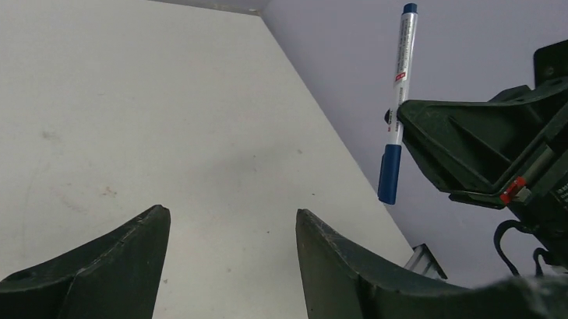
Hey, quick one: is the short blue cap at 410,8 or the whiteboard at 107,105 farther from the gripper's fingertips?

the whiteboard

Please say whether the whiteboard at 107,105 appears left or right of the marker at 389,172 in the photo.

left

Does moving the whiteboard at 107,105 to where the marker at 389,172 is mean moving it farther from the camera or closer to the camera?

closer

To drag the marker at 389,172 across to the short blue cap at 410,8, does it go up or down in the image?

up

